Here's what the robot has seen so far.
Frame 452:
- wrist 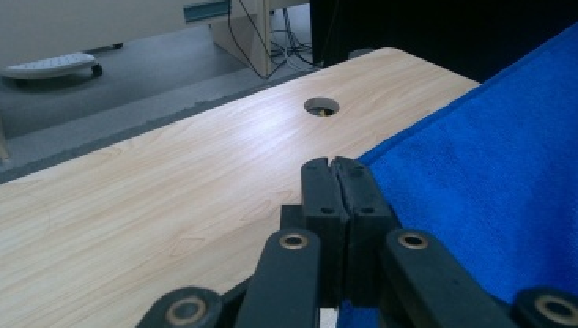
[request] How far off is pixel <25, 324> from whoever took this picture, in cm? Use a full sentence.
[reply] The z-distance from the camera to pixel <25, 324> is 24.9 centimetres.
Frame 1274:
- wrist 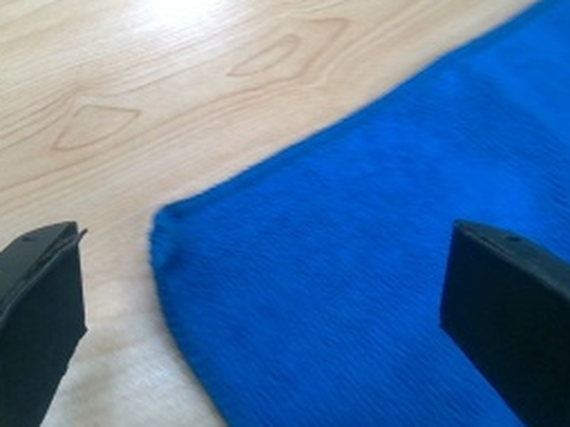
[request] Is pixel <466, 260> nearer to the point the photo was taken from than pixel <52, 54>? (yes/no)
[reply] yes
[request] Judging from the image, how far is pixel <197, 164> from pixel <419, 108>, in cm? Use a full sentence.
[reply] distance from pixel <197, 164> to pixel <419, 108> is roughly 8.6 centimetres
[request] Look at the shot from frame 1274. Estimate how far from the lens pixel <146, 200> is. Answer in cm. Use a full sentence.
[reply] The distance between the lens and pixel <146, 200> is 14.7 centimetres.
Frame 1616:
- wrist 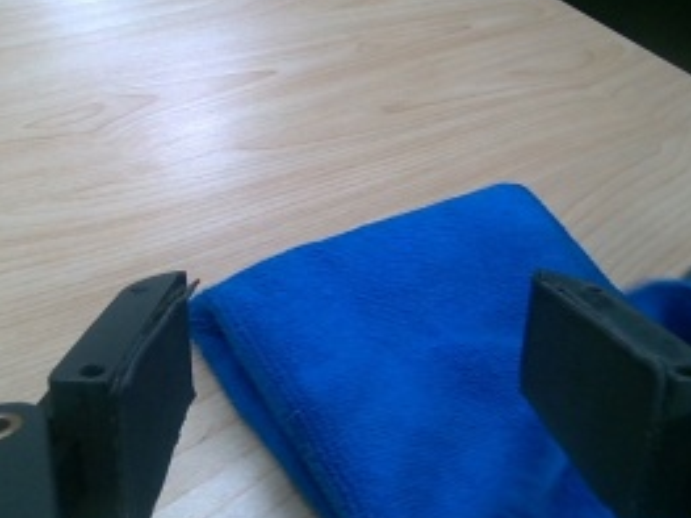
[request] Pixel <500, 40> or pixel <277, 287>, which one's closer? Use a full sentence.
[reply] Weighing pixel <277, 287> against pixel <500, 40> for camera distance, the nearer is pixel <277, 287>.
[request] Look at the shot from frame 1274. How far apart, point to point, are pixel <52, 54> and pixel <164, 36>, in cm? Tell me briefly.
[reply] Straight-line distance, pixel <52, 54> to pixel <164, 36>: 4.2 centimetres.
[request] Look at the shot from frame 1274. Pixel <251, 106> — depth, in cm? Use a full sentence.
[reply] The depth of pixel <251, 106> is 17.5 centimetres.
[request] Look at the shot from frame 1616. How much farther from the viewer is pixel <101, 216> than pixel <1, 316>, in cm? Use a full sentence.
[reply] Pixel <101, 216> is more remote from the camera than pixel <1, 316> by 3.9 centimetres.
